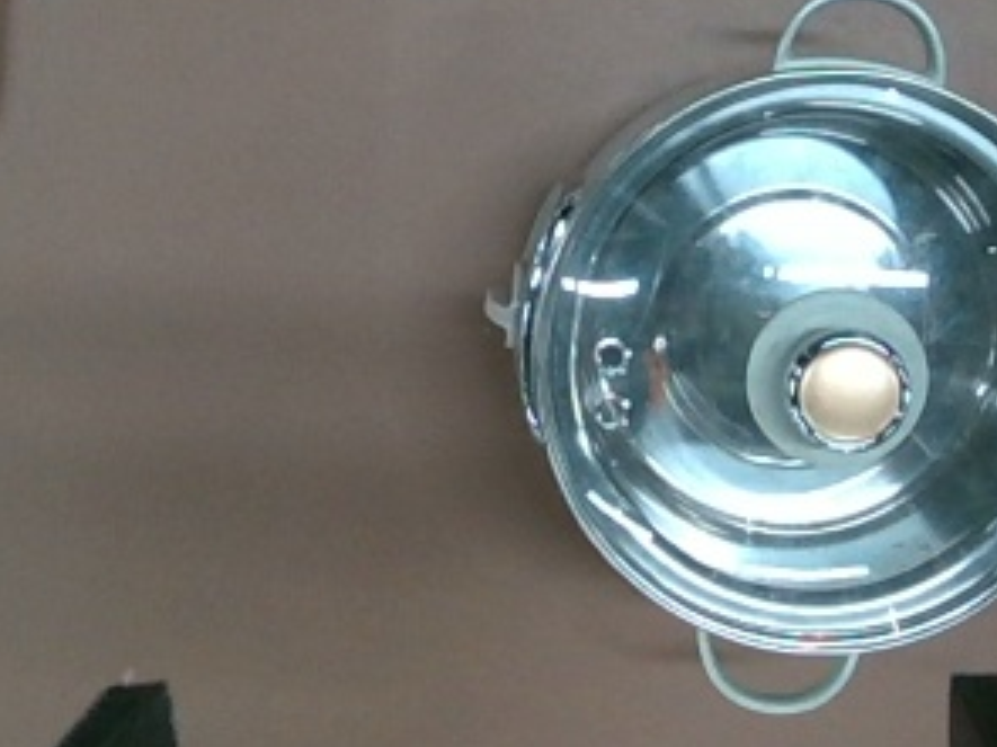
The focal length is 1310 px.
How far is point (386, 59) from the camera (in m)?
0.652
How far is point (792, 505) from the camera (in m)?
0.617
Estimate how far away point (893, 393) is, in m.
0.487
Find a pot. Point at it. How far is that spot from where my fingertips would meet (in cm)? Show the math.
Where the fingertips would meet: pixel (563, 701), depth: about 16.4 cm
Pot: pixel (812, 322), depth: about 50.5 cm
Ahead = object depth - fingertip depth = 50.5 - 16.4 = 34.1 cm
Right of the fingertips: about 7.3 cm
Down from the fingertips: about -2.2 cm
Total distance = sqrt(ahead^2 + right^2 + down^2) = sqrt(34.1^2 + 7.3^2 + (-2.2)^2) = 34.9 cm
